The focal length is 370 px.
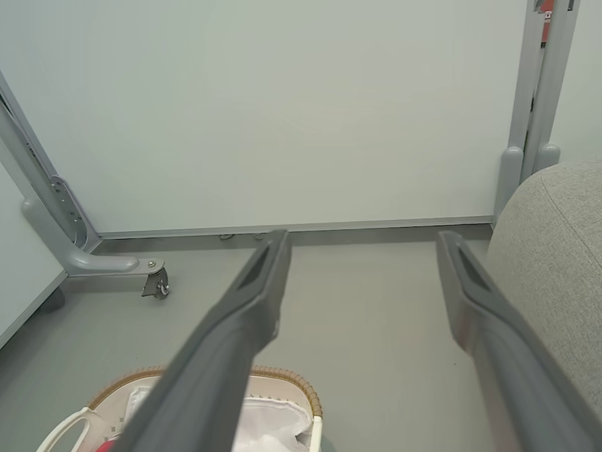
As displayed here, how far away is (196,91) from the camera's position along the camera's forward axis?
72.5 centimetres

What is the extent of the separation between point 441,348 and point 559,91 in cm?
50.4

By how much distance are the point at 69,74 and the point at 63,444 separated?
26.01 inches

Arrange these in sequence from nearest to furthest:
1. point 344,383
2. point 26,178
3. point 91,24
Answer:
point 344,383, point 91,24, point 26,178

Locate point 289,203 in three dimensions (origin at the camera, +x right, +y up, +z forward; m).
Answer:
(-0.023, 0.051, 0.826)

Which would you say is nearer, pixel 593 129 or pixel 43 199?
pixel 593 129

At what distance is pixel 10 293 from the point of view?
738 millimetres

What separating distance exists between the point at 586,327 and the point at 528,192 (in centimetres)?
20.1

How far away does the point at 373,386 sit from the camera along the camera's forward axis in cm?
57.5

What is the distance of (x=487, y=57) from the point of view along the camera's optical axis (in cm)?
58.6

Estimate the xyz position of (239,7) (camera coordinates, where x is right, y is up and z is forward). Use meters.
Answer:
(-0.100, 0.362, 0.626)

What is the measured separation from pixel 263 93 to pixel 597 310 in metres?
0.626

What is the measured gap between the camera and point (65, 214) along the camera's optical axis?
915 mm

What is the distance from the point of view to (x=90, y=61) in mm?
731

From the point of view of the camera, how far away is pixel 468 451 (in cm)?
45.9

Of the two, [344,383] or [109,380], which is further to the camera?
[109,380]

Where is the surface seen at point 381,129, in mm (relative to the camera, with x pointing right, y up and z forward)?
(157, 187, 693)

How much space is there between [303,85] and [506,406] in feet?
2.245

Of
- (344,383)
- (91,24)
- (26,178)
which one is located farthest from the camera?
(26,178)

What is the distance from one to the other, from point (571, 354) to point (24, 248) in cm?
92.2

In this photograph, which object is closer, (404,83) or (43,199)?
(404,83)

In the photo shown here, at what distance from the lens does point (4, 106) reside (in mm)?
788

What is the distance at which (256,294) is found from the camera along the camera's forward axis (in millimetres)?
84
